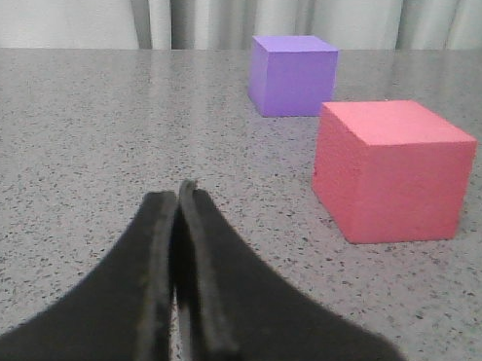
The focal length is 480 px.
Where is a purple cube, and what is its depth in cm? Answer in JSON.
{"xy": [291, 74], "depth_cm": 40.9}
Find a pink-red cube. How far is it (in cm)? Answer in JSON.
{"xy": [390, 169], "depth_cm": 24.0}
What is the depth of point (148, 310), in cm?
6.7
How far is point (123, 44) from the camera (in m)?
0.644
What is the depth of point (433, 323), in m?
0.207
